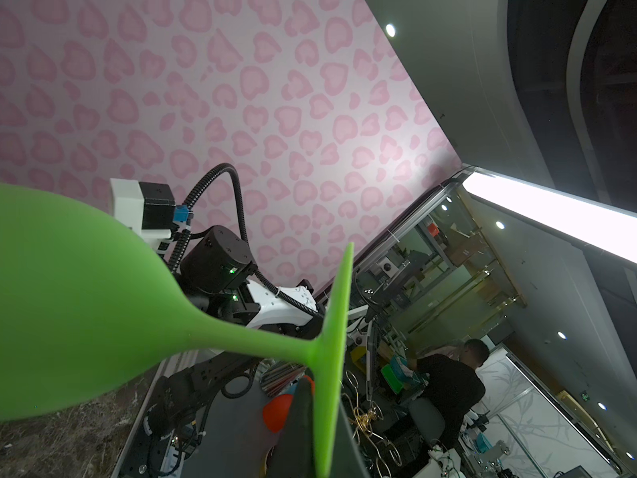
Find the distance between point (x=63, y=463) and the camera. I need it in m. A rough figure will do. Depth: 0.43 m.
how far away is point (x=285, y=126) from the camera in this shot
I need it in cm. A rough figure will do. Maybe 71 cm.
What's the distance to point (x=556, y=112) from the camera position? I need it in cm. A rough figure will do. Somewhere near 202 cm.
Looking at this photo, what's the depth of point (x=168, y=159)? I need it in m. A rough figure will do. 0.69 m or so.
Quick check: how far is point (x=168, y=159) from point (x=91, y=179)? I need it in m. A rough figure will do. Best guess: 0.20 m.
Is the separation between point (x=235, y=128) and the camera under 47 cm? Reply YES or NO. NO
